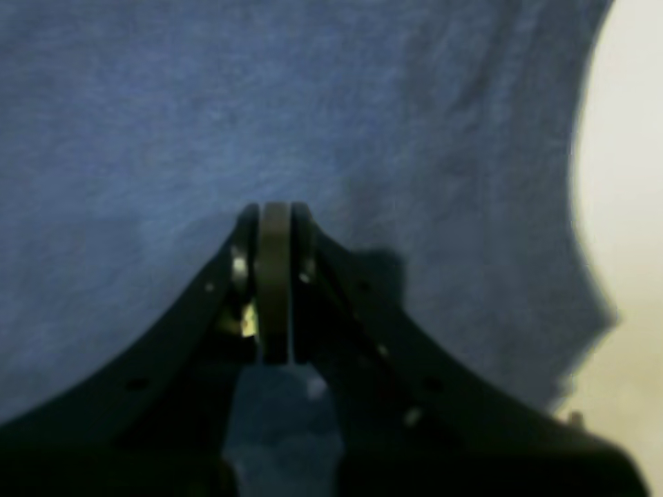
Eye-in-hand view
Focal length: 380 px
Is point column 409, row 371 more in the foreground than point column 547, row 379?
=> Yes.
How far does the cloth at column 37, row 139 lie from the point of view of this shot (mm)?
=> Around 135 mm.
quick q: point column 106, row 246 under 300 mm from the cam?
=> Yes.
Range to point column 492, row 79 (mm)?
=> Around 124 mm.
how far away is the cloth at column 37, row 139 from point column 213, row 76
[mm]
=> Around 73 mm.
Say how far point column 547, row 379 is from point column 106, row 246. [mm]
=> Around 163 mm.
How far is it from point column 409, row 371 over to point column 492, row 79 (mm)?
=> Around 104 mm.
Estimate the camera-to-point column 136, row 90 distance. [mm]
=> Around 131 mm.
